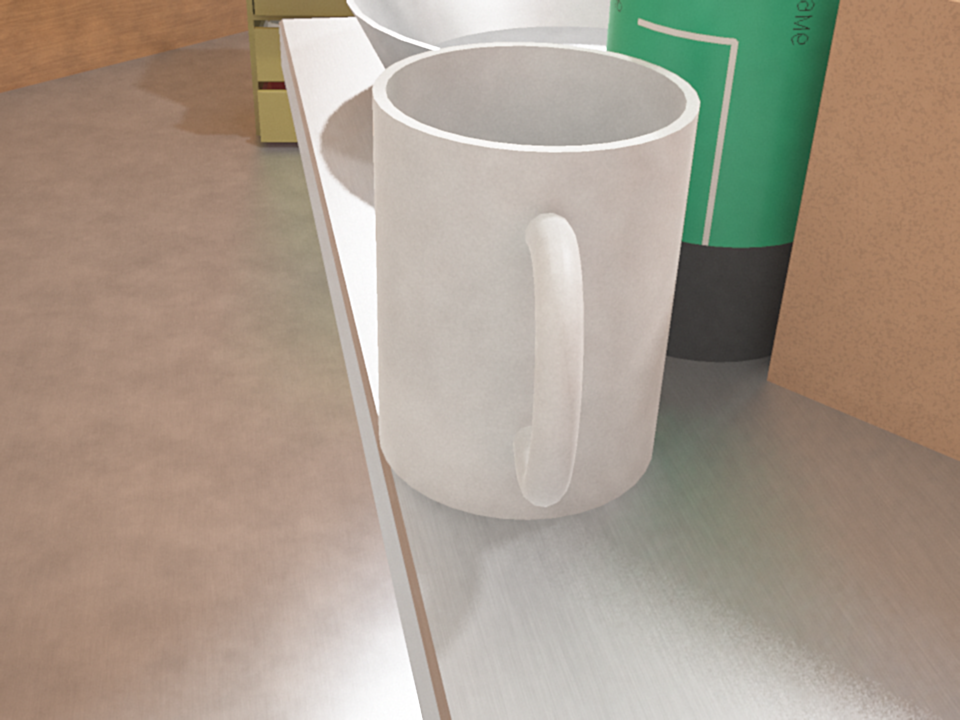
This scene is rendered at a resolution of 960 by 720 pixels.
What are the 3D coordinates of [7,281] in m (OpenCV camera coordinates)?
(-0.726, -0.121, 1.776)

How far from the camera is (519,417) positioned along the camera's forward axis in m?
0.28

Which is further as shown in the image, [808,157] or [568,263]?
[808,157]

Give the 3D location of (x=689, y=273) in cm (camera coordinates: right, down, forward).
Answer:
(6.3, -2.6, 34.7)

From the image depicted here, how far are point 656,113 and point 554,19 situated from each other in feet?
1.27

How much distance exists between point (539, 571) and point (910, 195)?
0.450 ft

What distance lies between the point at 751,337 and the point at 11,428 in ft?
4.23

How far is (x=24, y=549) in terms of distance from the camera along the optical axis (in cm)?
126.4

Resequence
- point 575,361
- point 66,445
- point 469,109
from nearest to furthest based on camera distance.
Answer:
point 575,361
point 469,109
point 66,445

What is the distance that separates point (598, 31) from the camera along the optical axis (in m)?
0.65

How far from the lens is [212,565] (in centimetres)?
125.1

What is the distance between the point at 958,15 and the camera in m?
0.28

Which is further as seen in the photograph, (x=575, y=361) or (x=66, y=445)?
(x=66, y=445)

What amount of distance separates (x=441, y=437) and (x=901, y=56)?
14.9 centimetres

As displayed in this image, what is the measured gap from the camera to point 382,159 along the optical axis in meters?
0.27

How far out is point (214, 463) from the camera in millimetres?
1404

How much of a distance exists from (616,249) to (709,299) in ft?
0.33

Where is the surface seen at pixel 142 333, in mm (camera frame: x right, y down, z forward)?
(-484, -38, 1658)

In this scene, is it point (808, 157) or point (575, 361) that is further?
point (808, 157)

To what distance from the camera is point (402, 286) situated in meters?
0.28

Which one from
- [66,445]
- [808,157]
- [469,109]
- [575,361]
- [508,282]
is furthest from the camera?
[66,445]

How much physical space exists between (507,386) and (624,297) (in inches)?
1.35

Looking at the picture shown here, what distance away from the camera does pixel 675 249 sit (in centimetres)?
27.8
